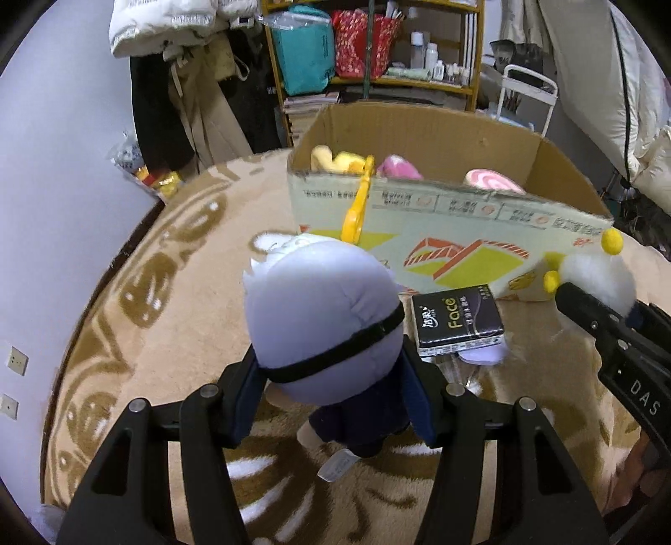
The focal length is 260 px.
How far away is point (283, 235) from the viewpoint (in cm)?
25.7

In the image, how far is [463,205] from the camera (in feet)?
0.411

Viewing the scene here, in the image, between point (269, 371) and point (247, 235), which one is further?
point (247, 235)

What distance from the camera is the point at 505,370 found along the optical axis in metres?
0.160

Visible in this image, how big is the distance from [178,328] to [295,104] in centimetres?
83.3

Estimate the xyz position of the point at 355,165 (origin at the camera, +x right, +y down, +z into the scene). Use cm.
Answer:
(1.5, -6.9, 15.6)

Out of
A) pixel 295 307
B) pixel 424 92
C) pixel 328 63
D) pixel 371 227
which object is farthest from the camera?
pixel 424 92

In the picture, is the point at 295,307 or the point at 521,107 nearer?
the point at 295,307

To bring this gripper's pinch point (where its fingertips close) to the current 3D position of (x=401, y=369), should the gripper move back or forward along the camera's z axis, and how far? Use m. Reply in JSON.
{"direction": "back", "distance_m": 0.037}

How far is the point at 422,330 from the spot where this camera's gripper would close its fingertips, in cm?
7.1

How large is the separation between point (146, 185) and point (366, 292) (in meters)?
1.045

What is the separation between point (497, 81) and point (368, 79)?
1.291 ft

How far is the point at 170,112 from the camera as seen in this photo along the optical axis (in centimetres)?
60.8

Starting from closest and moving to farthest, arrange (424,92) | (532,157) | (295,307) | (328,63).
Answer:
(295,307) → (532,157) → (328,63) → (424,92)

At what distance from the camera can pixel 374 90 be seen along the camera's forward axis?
73.3 cm

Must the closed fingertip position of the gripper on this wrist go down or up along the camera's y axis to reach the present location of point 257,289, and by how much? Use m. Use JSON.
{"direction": "up", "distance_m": 0.029}

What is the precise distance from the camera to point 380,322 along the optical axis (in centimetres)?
8.6

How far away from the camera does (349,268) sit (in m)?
0.090

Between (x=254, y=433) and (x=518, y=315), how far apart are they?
23.5 cm

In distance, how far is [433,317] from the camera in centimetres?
16.9

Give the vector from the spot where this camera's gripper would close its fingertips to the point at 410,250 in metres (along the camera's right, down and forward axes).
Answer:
(0.051, -0.049, 0.032)

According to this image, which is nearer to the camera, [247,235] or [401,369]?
[401,369]

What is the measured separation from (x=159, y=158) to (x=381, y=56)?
0.818m

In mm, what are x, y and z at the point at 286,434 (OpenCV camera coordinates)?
(-31, 110, 150)

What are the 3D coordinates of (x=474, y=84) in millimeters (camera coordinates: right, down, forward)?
(469, -625, 585)

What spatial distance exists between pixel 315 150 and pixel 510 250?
0.497 ft

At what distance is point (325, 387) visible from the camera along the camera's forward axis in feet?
0.271
